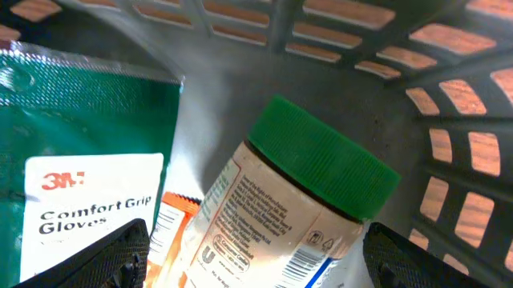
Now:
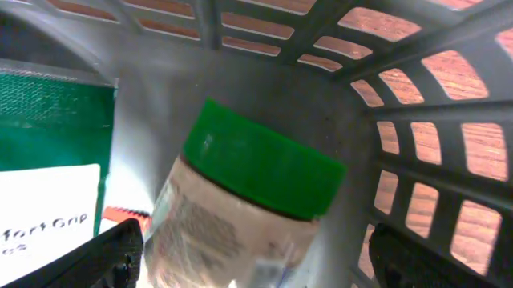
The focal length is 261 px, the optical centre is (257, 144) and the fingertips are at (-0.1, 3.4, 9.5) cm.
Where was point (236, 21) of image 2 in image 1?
[306, 30]
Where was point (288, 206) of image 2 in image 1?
[339, 202]
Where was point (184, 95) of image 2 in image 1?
[244, 94]
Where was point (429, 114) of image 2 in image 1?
[490, 126]
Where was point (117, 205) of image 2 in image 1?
[175, 191]
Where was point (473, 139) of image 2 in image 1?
out of view
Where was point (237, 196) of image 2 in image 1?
[292, 184]
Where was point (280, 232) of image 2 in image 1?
[328, 225]
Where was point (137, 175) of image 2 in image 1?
[194, 165]
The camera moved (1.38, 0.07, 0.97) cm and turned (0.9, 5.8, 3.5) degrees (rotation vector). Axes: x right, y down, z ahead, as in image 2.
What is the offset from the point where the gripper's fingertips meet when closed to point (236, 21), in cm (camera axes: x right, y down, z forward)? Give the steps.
Match in image 1: (306, 30)
Lens distortion: small
Without the rotation = (306, 30) rotated by (-0.9, -5.8, -3.5) degrees = (272, 34)
Shift in x = 272 - 236 = 36 px
Pixels from centre = 272 - 257 = 15 px
Depth = (focal length * move right - pixels from centre * move ahead) / shift = (261 * 1.38 - 15 * 0.97) / 36 = (360.18 - 14.55) / 36 = 345.63 / 36 = 9.6 cm
Right of the camera = (x - centre x) * depth / focal length = (236 - 257) * 9.6 / 261 = -0.8 cm
Down from the camera = (y - centre y) * depth / focal length = (21 - 144) * 9.6 / 261 = -4.5 cm
From the fingertips = (right, down, depth) - fingertips = (-0.8, -4.5, 9.6) - (-0.1, 3.4, 9.5) = (-0.7, -7.9, 0.1) cm
Between the fingers? no
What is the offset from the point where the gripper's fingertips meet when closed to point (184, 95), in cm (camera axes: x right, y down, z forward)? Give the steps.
Match in image 1: (244, 94)
Lens distortion: small
Without the rotation = (244, 94) rotated by (-0.9, -5.8, -3.5) degrees = (214, 99)
Shift in x = 214 - 184 = 30 px
Pixels from centre = 214 - 257 = -43 px
Depth = (focal length * move right - pixels from centre * move ahead) / shift = (261 * 1.38 - (-43) * 0.97) / 30 = (360.18 - (-41.71)) / 30 = 401.89 / 30 = 13.4 cm
Right of the camera = (x - centre x) * depth / focal length = (184 - 257) * 13.4 / 261 = -3.7 cm
Down from the camera = (y - centre y) * depth / focal length = (95 - 144) * 13.4 / 261 = -2.5 cm
From the fingertips = (right, down, depth) - fingertips = (-3.7, -2.5, 13.4) - (-0.1, 3.4, 9.5) = (-3.6, -5.9, 3.9) cm
Between the fingers? no
